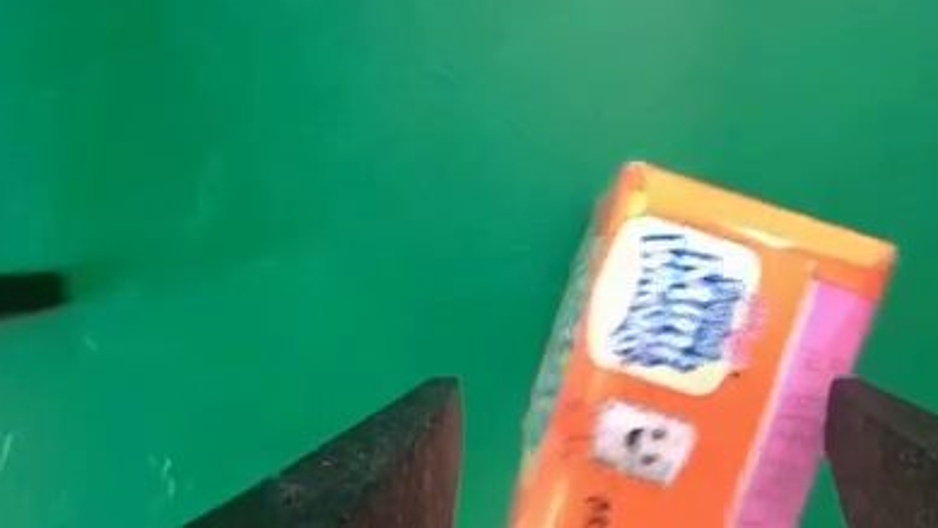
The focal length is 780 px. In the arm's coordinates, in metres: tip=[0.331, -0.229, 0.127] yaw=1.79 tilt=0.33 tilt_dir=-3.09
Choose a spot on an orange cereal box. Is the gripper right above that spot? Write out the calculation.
Orange cereal box: at (690, 425)
Where the gripper would land: (648, 411)
Gap right in the picture ~ 0.006 m
Gap up in the picture ~ -0.002 m
Picture right, in the arm's axes = (cos(yaw), sin(yaw)) = (cos(1.79), sin(1.79)) = (-0.217, 0.976)
Picture up, in the arm's axes = (-sin(yaw), cos(yaw)) = (-0.976, -0.217)
Move = gap right * picture right + gap up * picture up = 0.006 * (-0.217, 0.976) + (-0.002) * (-0.976, -0.217) = (0.001, 0.006) m
Goal = tip + move = (0.331, -0.229) + (0.001, 0.006) = (0.332, -0.223) m
Distance to move = sqrt(0.001**2 + 0.006**2) = 0.006 m
Lined up (within 0.02 m)? 0.006 < 0.02, so yes
